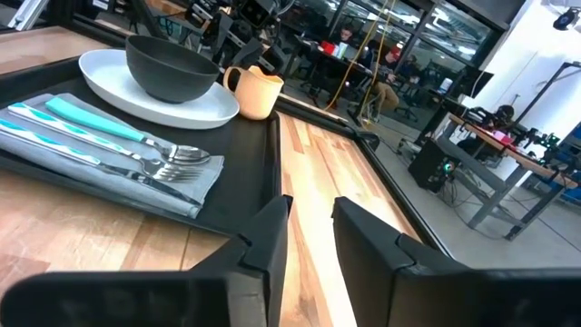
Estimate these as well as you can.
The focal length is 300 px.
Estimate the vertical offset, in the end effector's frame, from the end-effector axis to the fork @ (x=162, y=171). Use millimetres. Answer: 76 millimetres down
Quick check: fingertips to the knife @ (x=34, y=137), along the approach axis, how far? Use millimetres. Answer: 191 millimetres
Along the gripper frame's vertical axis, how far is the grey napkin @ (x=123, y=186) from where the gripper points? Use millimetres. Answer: 72 millimetres down
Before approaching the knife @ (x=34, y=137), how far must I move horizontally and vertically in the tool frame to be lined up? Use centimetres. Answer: 26.8 centimetres to the left; 2.6 centimetres down
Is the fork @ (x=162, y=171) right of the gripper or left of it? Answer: Left
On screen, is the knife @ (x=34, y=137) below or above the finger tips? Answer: Above
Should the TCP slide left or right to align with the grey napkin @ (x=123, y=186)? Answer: Left
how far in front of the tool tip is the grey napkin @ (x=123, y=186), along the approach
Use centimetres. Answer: 17.2 centimetres
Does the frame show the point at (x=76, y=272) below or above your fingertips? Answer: Below
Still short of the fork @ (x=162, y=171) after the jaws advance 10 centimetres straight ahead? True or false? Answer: True
